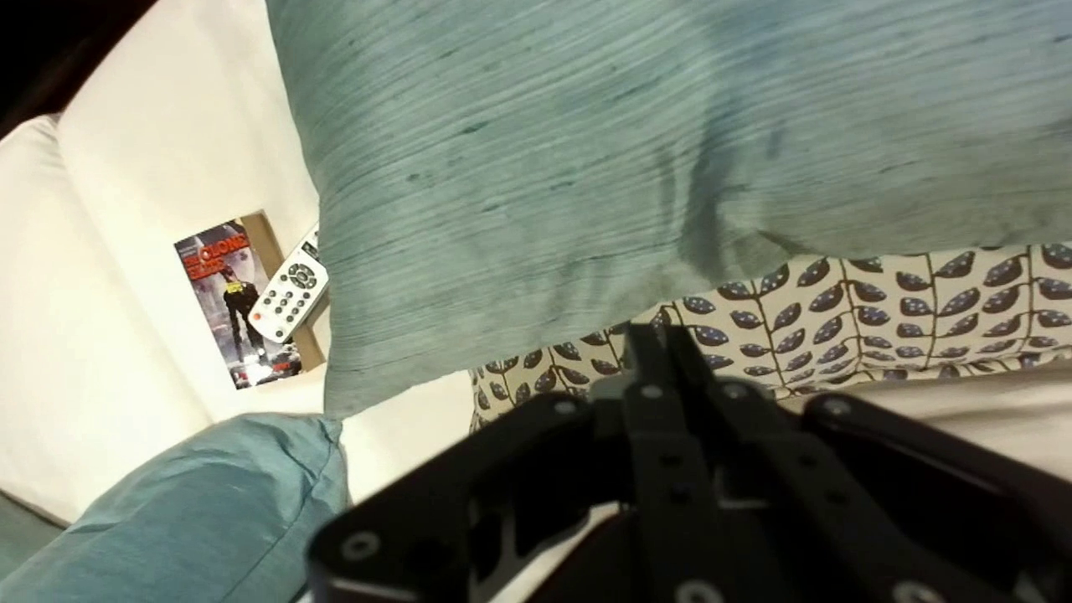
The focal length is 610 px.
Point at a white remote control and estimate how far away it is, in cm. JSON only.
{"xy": [291, 293], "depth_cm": 61.4}
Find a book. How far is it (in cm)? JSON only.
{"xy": [219, 293], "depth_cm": 65.3}
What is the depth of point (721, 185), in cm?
19.2
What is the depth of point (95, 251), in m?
0.753
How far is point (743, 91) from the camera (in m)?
0.180
